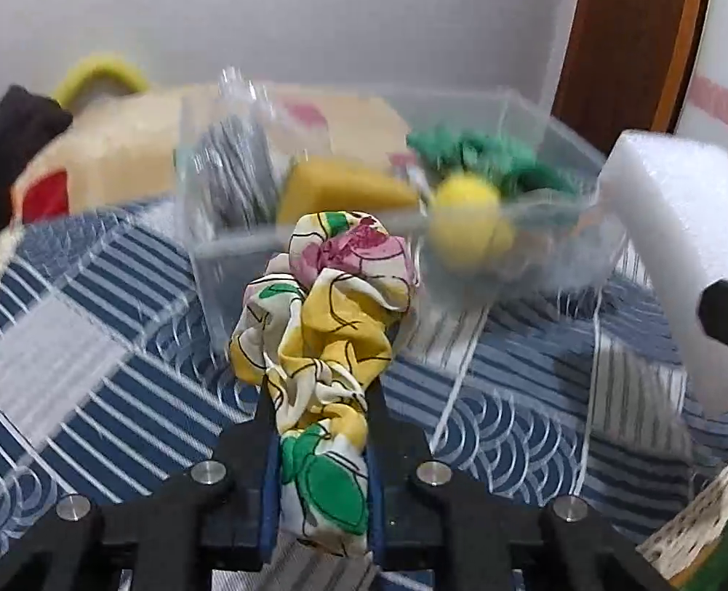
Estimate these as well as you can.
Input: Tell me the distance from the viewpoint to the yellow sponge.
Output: 19.2 cm.
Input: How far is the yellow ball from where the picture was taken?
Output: 19.0 cm.
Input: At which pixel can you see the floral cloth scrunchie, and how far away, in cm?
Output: <324, 330>, 10.3 cm
